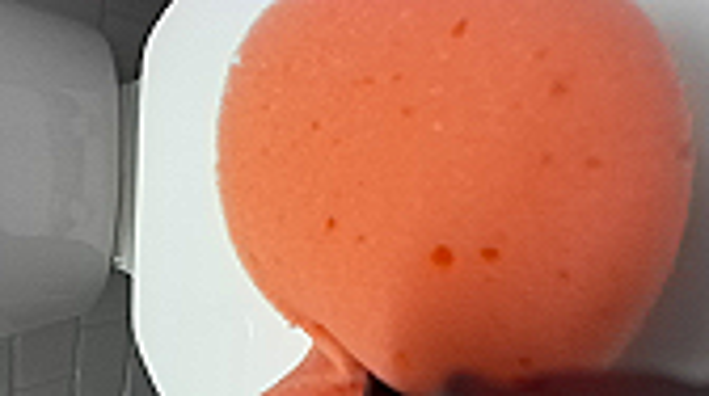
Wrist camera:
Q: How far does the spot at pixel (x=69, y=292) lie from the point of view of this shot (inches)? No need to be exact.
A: Its depth is about 16 in.
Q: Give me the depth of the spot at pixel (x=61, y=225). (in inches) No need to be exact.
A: Estimated at 15 in.
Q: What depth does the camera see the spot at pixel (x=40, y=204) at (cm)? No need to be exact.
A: Estimated at 36 cm.
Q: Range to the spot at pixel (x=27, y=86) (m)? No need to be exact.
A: 0.34 m, roughly.
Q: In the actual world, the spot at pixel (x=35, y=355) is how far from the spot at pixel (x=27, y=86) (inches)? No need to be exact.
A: roughly 17 in
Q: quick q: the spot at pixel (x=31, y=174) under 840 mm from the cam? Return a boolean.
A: True
